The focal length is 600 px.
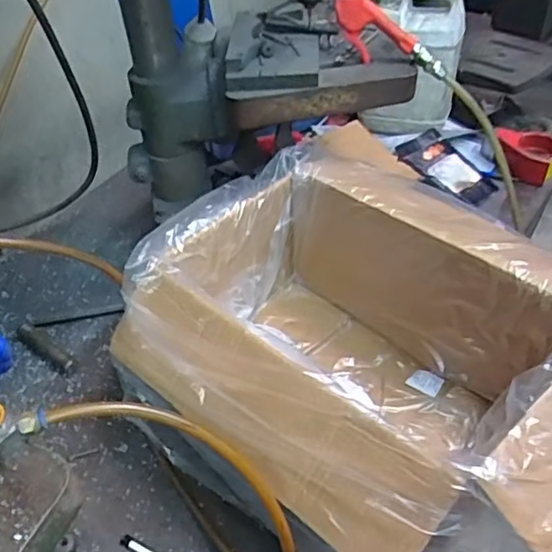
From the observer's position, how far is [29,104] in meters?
1.199

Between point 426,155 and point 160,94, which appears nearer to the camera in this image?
point 160,94

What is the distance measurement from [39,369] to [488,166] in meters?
0.896

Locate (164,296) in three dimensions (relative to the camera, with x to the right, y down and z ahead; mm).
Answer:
(-130, 25, 691)

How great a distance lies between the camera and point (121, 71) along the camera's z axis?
1.503 metres

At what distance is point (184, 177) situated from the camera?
39.63 inches

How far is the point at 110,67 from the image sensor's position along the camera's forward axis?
59.04 inches

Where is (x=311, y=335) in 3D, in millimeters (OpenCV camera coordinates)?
(53, 90, 897)

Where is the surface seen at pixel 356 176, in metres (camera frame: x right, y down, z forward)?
(0.107, -0.133, 0.834)

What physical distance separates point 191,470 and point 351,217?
38.5 centimetres

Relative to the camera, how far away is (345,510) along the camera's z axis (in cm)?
53.1

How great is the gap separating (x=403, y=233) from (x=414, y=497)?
35.4 centimetres

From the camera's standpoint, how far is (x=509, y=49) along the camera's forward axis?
4.907ft

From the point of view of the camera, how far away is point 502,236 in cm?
72.9

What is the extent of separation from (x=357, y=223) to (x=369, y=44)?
274 mm

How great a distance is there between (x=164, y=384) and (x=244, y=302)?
0.779ft

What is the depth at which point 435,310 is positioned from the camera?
2.540 ft

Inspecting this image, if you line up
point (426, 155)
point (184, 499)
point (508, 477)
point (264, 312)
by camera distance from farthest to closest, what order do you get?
point (426, 155) > point (264, 312) > point (184, 499) > point (508, 477)

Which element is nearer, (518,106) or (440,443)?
(440,443)

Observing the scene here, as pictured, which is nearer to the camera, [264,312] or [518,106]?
[264,312]

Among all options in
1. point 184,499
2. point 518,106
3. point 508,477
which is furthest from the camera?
point 518,106

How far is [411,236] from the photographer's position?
751 millimetres

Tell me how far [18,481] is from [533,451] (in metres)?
0.417
